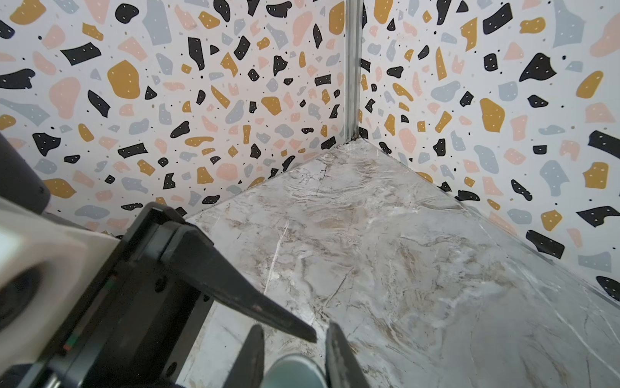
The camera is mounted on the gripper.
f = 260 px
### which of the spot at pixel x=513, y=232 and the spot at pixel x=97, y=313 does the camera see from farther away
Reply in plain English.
The spot at pixel x=513, y=232 lies farther out.

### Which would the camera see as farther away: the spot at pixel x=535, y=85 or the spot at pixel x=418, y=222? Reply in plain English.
The spot at pixel x=418, y=222 lies farther out.

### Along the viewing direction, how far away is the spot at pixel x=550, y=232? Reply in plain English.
Depth: 49.1 centimetres.

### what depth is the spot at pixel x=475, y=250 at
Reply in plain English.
Close to 50.9 centimetres.

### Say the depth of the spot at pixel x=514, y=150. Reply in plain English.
Roughly 48.5 centimetres.

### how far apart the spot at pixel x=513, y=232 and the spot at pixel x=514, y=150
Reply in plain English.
That's roughly 16.3 centimetres.

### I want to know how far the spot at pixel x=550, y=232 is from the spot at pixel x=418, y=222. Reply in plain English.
I get 21.5 centimetres.

